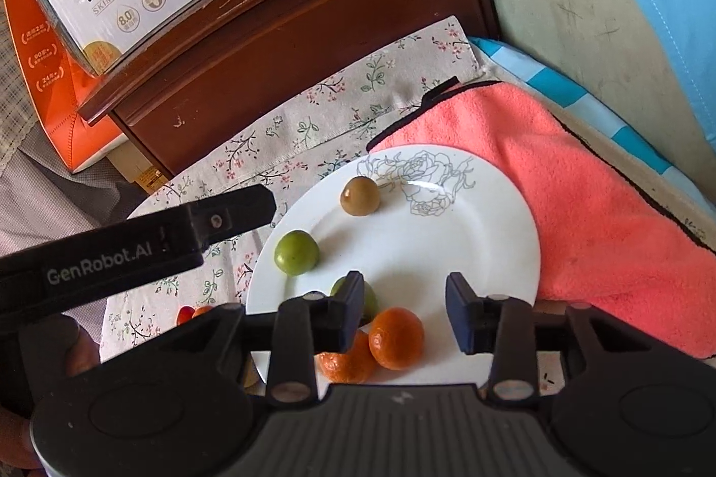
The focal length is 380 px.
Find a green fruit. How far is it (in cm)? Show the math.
Pixel: (297, 251)
Opposite edges: (286, 233), (305, 272)
Span in pixels = sqrt((305 - 286)**2 + (272 - 233)**2) = 43 px
Physical span ~ 3.0 cm
Depth = focal length * physical span / span in pixels = 380 * 3.0 / 43 = 26.5 cm
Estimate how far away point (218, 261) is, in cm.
31.1
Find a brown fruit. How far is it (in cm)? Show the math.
Pixel: (360, 195)
Opposite edges: (339, 196), (380, 196)
Span in pixels = 380 - 339 = 41 px
Physical span ~ 2.9 cm
Depth = focal length * physical span / span in pixels = 380 * 2.9 / 41 = 26.9 cm
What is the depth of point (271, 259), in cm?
27.4
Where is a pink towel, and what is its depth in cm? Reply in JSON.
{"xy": [583, 215], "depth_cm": 20.0}
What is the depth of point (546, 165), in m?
0.22
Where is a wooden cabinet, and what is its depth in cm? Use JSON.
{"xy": [304, 18], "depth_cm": 34.4}
